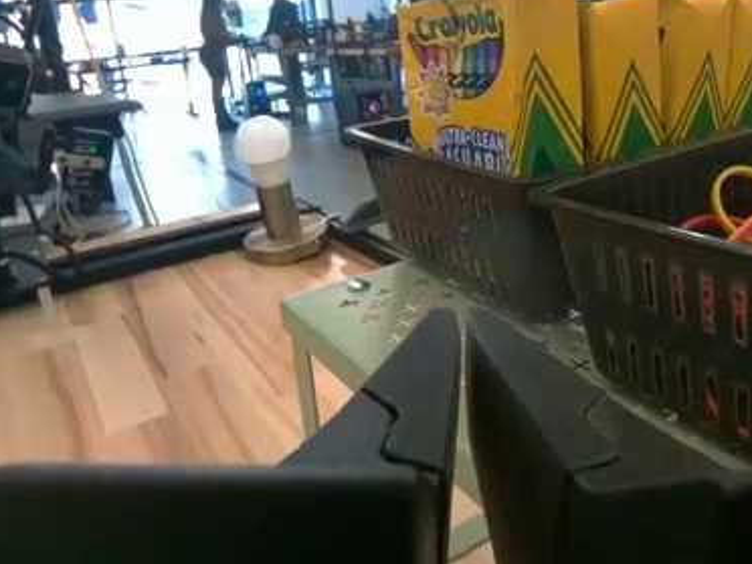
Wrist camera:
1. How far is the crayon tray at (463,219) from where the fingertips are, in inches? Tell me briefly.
The crayon tray at (463,219) is located 4.3 inches from the end effector's fingertips.
